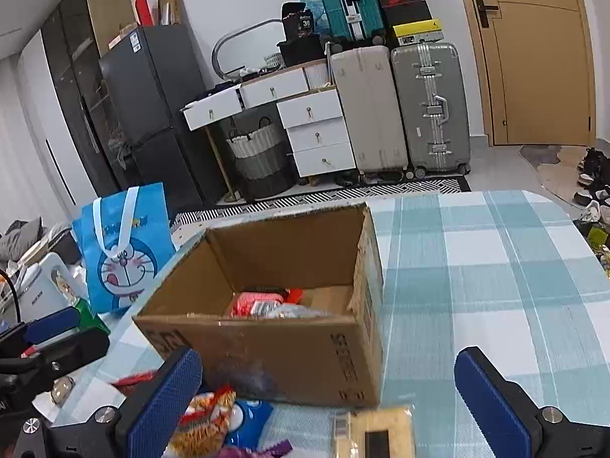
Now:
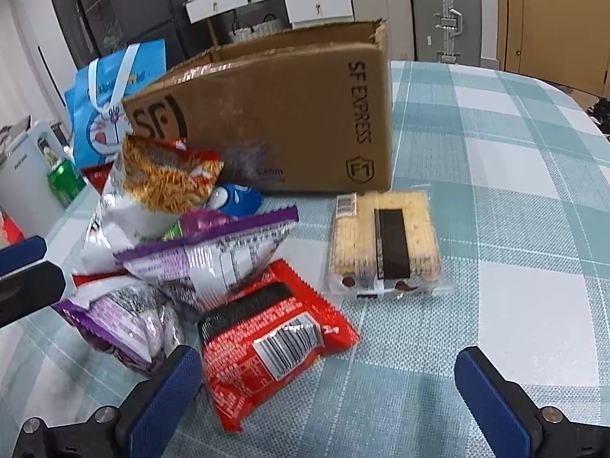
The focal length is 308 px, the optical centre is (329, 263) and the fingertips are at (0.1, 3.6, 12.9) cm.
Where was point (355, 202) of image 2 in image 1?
[349, 423]
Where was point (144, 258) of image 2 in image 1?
out of view
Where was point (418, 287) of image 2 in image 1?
out of view
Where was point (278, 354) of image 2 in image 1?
out of view
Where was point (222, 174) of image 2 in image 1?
[235, 398]
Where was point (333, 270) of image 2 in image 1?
out of view
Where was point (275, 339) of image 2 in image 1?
out of view
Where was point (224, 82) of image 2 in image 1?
[225, 334]
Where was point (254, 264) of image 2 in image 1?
out of view
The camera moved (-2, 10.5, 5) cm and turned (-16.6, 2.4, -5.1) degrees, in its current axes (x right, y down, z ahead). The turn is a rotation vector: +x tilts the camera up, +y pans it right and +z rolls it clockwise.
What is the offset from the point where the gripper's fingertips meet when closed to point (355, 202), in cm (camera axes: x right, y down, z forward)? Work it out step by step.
Match in image 1: (349, 423)
Lens distortion: too large to triangulate
Depth by eye ≈ 21.3 cm
Right of the camera = (x - centre x) × depth / focal length = (355 - 329) × 21.3 / 308 = 1.8 cm
Down from the camera = (y - centre y) × depth / focal length = (202 - 263) × 21.3 / 308 = -4.2 cm
From the fingertips = (right, down, depth) - fingertips = (1.8, -4.2, 21.3) - (0.1, 3.6, 12.9) = (1.7, -7.8, 8.4) cm
Would closing now pinch that exact spot? no
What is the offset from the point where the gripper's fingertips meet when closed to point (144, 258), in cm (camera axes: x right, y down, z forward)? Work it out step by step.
Match in image 1: out of view, so can't triangulate
Depth by eye ≈ 14.6 cm
Right of the camera ≈ -10.0 cm
Down from the camera ≈ -0.3 cm
From the fingertips = (right, down, depth) - fingertips = (-10.0, -0.3, 14.6) - (0.1, 3.6, 12.9) = (-10.1, -3.9, 1.7) cm
Would closing now pinch that exact spot? no
